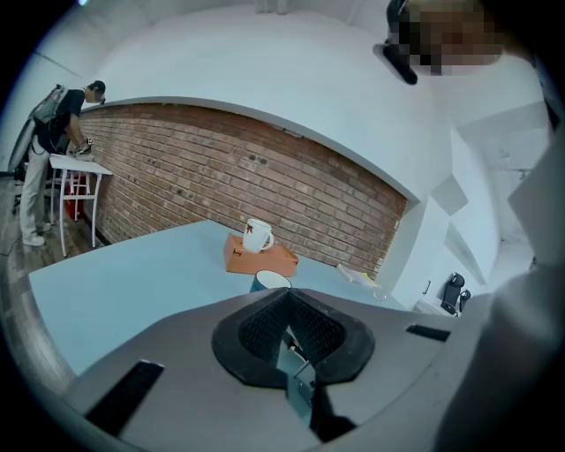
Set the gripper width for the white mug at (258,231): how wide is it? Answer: 3.4 in
